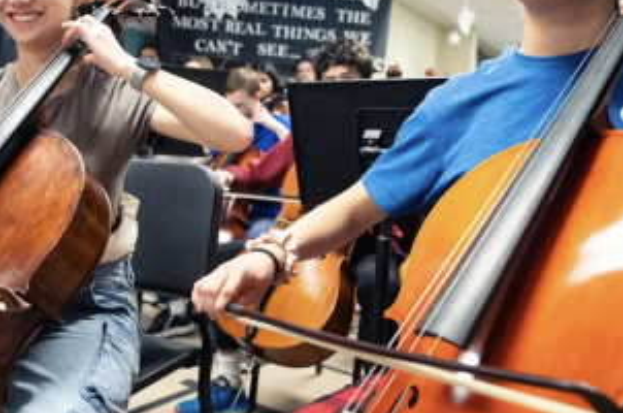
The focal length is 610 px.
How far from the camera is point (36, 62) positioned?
49.2 inches

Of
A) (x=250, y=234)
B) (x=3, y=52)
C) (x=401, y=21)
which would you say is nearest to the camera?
(x=250, y=234)

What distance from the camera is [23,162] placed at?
103 centimetres

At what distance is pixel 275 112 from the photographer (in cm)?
399

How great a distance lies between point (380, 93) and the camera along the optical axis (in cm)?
165

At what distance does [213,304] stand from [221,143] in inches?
20.1

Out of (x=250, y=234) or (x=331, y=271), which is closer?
(x=331, y=271)

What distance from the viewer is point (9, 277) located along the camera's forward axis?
0.89 m

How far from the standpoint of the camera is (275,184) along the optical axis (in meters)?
2.79

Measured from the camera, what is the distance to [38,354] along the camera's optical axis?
1.01m

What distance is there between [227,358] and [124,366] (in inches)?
45.9

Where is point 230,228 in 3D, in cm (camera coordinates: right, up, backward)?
(-39, -9, -281)

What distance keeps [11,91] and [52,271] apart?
54cm

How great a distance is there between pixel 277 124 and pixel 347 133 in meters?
1.56

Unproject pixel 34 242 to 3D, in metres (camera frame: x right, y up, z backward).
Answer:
(-0.44, -0.06, -0.92)

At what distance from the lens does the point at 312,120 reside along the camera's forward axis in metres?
1.77

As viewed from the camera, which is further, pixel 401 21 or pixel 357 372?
pixel 401 21

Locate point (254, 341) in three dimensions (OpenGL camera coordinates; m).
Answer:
(-0.19, -0.42, -1.97)

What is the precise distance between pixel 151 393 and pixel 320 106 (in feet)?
4.28

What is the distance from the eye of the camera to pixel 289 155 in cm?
273

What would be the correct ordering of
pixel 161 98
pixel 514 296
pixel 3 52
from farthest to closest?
pixel 3 52 > pixel 161 98 > pixel 514 296

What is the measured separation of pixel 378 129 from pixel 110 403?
100cm
